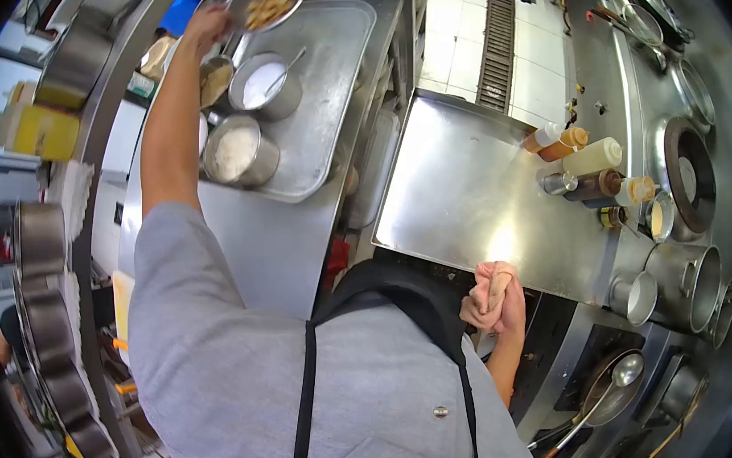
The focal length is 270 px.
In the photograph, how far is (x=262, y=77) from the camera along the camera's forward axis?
431 mm

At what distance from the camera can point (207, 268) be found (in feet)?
0.681

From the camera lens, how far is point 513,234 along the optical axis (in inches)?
25.19

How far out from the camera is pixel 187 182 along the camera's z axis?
10.46 inches

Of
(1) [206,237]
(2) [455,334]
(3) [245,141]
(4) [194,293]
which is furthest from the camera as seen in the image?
(3) [245,141]

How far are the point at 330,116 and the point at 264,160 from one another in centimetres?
14.3

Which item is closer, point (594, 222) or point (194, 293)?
point (194, 293)

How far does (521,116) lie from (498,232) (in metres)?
1.094

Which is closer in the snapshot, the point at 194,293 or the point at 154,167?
the point at 194,293

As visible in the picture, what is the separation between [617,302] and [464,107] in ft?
2.309

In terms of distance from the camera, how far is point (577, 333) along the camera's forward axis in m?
0.581

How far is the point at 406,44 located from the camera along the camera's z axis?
0.848m

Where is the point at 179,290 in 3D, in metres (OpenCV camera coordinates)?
(-0.139, 0.044, 0.165)

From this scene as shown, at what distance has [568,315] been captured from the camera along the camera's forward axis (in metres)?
0.599

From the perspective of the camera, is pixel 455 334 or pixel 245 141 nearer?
pixel 455 334

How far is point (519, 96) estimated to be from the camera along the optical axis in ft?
4.320

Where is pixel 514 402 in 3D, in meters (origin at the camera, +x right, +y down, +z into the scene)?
(0.512, 0.593, 0.700)

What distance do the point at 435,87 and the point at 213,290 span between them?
1.528m

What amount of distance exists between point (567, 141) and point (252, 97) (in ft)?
2.199

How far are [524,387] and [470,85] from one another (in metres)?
1.503

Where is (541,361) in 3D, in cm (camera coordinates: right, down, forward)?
(56.2, 41.7, 66.6)

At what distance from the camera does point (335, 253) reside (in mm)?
810

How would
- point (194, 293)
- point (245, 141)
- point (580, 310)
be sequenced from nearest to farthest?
1. point (194, 293)
2. point (245, 141)
3. point (580, 310)
